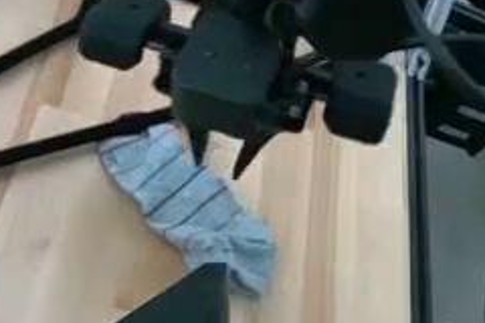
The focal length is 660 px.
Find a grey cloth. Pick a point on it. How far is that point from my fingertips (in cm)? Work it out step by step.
Where the fingertips would meet: at (361, 296), depth ≈ 11.0 cm
Grey cloth: at (195, 212), depth ≈ 48.3 cm
Ahead = object depth - fingertip depth = 48.3 - 11.0 = 37.3 cm
Right of the fingertips ≈ -8.7 cm
Down from the fingertips ≈ 0.4 cm
Distance = sqrt(ahead^2 + right^2 + down^2) = sqrt(37.3^2 + (-8.7)^2 + 0.4^2) = 38.3 cm
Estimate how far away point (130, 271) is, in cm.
44.7
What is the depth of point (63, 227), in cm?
44.5
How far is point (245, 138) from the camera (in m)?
0.335
